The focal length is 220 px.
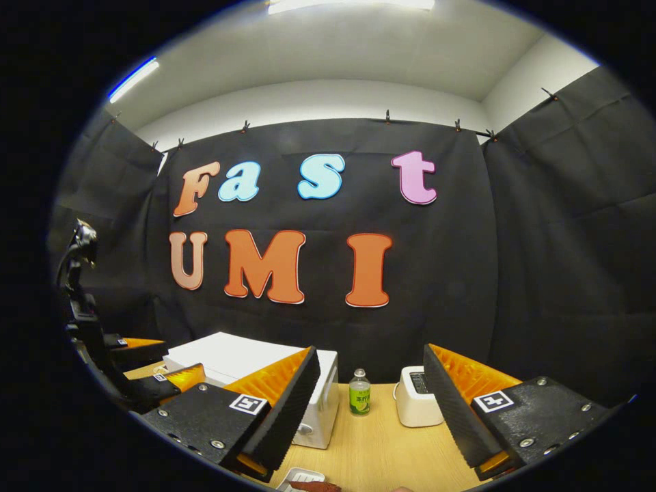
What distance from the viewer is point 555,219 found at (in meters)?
0.443

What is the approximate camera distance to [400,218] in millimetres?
798

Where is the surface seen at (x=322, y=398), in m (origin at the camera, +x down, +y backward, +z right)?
(0.332, -0.328, -0.030)

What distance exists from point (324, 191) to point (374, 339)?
0.672 m

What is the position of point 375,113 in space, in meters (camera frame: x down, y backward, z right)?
(-1.061, -1.246, 0.278)

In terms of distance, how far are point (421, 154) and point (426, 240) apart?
46.5 cm

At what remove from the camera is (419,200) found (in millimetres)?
804

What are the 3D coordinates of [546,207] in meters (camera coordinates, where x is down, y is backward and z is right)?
(-0.176, -0.487, 0.783)

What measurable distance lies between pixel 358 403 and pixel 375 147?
1083 mm

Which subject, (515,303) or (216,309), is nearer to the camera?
(515,303)

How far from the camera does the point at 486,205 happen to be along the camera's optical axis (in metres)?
0.762

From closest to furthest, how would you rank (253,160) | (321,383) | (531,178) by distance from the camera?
1. (321,383)
2. (531,178)
3. (253,160)

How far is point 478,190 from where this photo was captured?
0.784 meters

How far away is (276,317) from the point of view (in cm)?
79.4

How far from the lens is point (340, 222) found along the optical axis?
0.820 meters

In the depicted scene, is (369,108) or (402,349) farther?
(369,108)

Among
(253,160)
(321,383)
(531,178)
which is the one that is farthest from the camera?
(253,160)

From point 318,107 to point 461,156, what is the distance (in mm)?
1061

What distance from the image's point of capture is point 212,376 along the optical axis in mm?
330

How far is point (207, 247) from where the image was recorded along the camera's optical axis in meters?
0.880

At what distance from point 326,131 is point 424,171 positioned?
1.673 feet

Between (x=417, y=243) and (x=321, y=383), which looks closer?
(x=321, y=383)

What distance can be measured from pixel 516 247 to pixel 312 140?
3.406 feet
